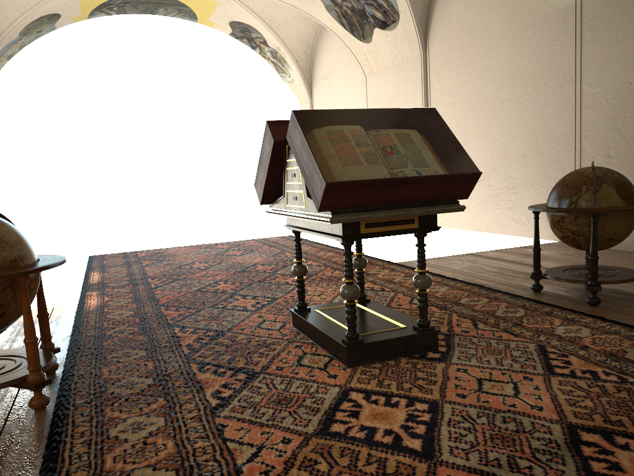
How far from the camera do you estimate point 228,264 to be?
9.44 m

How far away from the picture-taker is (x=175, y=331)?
5431 mm

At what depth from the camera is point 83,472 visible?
113 inches

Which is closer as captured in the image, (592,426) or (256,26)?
(592,426)

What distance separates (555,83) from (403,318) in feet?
22.9

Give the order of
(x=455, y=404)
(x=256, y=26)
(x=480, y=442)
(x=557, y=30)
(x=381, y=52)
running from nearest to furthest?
1. (x=480, y=442)
2. (x=455, y=404)
3. (x=557, y=30)
4. (x=381, y=52)
5. (x=256, y=26)

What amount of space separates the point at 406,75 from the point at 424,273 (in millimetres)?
10871

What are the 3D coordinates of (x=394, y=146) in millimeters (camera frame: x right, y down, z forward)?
(568, -754, 4047)

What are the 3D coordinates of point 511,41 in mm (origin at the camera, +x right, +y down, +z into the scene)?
(3744, -4003, 10587)

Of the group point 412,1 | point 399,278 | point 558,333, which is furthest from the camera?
point 412,1

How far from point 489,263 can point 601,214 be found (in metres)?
2.79

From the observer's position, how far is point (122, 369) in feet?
14.5

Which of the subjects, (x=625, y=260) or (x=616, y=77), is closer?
(x=625, y=260)

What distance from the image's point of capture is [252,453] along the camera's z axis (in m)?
2.94

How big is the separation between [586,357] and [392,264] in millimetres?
4532

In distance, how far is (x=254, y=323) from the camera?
559cm

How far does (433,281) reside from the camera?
279 inches

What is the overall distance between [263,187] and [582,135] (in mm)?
6537

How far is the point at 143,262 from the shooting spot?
34.0 feet

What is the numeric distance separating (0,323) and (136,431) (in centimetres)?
133

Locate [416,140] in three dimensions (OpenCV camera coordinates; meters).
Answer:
(0.75, -0.82, 4.16)

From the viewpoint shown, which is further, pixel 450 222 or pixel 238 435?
pixel 450 222

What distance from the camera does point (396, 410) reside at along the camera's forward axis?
11.0ft
